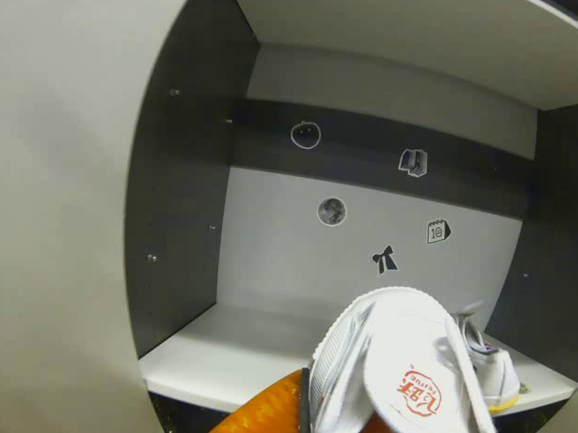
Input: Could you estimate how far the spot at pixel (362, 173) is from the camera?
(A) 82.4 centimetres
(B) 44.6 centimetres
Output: (B) 44.6 centimetres
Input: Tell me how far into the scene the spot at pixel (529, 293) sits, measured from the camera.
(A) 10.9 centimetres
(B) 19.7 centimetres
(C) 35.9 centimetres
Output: (C) 35.9 centimetres
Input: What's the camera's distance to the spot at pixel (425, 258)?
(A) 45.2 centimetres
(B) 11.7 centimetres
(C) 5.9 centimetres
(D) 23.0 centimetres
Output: (A) 45.2 centimetres
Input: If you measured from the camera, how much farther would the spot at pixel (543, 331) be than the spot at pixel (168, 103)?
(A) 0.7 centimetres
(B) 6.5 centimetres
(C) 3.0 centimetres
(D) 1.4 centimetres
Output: (B) 6.5 centimetres
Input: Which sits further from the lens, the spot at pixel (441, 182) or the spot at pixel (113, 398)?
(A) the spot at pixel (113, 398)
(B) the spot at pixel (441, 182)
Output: (B) the spot at pixel (441, 182)
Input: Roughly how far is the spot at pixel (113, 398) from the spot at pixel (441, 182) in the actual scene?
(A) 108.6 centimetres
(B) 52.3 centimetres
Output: (B) 52.3 centimetres
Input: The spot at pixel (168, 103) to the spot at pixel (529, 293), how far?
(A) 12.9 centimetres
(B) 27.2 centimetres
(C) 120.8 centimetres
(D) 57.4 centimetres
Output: (D) 57.4 centimetres
